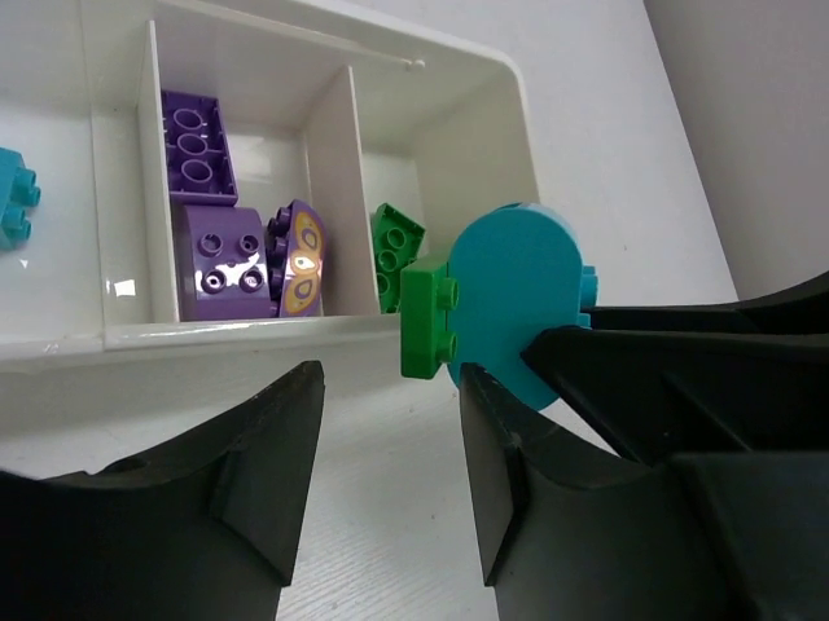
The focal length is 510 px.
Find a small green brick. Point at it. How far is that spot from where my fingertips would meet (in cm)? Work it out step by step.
Where the fingertips would meet: pixel (397, 372), depth ≈ 14.9 cm
Small green brick: pixel (428, 290), depth ≈ 13.9 cm
Forward = object depth − fingertip depth = 13.9 − 14.9 = -1.0 cm
Right of the fingertips ≈ 0.9 cm
Down from the fingertips ≈ -2.4 cm
Total distance = √(forward² + right² + down²) = √((-1.0)² + 0.9² + (-2.4)²) = 2.8 cm
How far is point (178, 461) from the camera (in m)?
0.077
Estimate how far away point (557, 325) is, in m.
0.143
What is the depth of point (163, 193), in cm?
18.4
